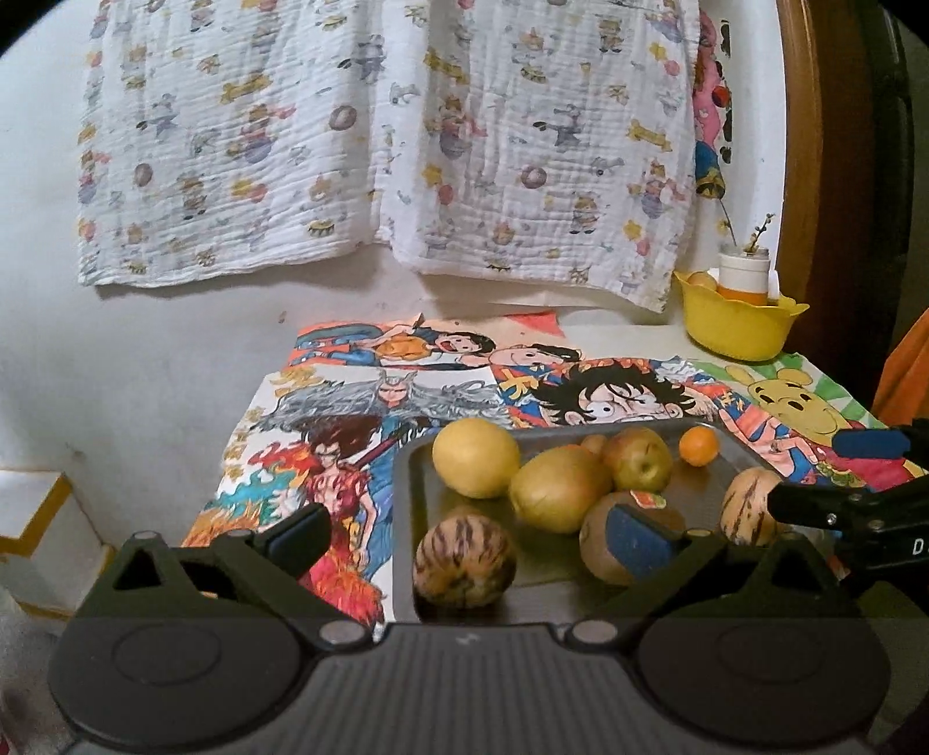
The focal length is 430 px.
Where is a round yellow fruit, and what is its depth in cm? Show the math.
Position in the image: (475, 457)
Edge pixels: (456, 490), (493, 424)
Apparent span = √((493 − 456)² + (490 − 424)²) = 76 px
Physical span ≈ 5.1 cm
Depth = focal length × physical span ÷ apparent span = 430 × 5.1 ÷ 76 = 28.9 cm
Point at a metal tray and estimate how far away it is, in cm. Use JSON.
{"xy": [553, 588], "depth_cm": 22.5}
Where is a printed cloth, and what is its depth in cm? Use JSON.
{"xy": [521, 140], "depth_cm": 49.1}
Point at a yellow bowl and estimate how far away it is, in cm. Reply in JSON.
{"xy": [743, 331], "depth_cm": 50.0}
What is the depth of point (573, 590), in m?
0.224
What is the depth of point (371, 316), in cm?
60.0
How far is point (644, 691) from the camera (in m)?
0.043
